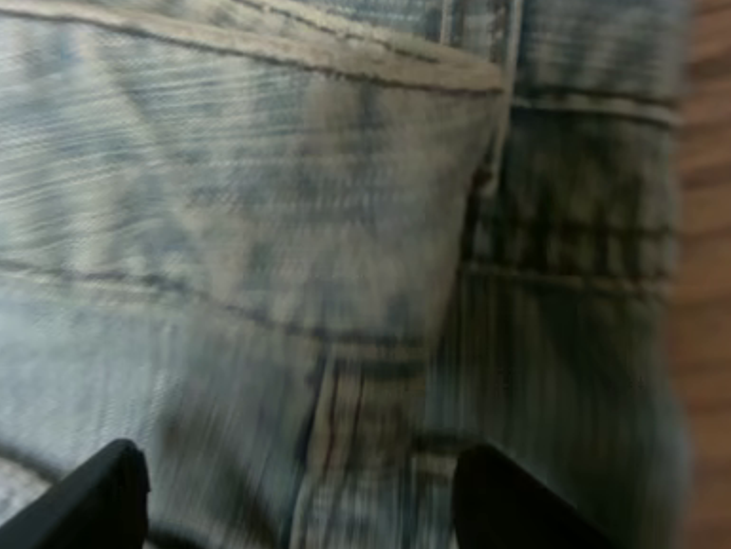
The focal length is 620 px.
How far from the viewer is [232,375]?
0.119 meters

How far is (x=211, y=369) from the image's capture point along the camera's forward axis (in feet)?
0.392

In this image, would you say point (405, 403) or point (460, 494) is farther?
point (405, 403)

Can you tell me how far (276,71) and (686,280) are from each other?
80mm

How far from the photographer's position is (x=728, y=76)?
0.105 m

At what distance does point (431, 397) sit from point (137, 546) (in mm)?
56

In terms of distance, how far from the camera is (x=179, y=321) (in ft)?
0.389

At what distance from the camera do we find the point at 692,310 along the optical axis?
0.369 feet

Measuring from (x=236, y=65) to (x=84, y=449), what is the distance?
0.278 feet

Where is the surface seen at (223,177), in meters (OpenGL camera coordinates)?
(-0.027, 0.018, -0.113)

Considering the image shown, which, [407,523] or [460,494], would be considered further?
[407,523]

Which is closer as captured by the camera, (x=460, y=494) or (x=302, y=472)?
(x=460, y=494)

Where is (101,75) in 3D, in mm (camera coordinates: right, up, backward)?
(-51, 38, -113)

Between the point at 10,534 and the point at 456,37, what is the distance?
0.096 m

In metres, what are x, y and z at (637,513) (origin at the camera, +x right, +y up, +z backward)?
(0.049, -0.043, -0.118)

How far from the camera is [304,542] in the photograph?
0.123 meters

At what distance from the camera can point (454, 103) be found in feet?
0.350

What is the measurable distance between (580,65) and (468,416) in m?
0.065

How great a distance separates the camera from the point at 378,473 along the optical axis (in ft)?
0.391

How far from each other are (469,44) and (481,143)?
17 mm

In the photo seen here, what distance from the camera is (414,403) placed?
11.7 centimetres
